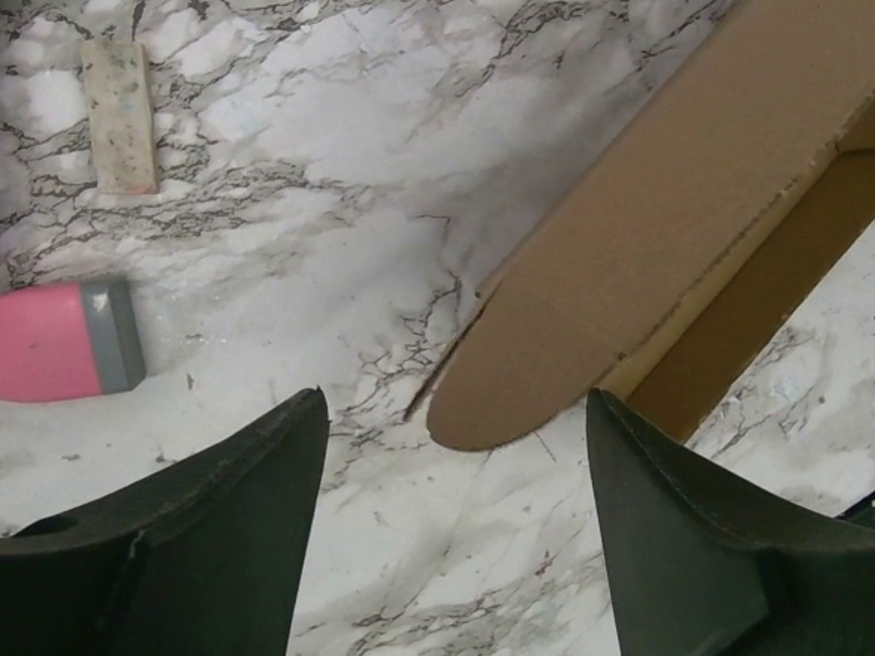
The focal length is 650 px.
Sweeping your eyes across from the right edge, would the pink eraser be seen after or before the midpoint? after
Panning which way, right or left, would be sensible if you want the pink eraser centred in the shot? left
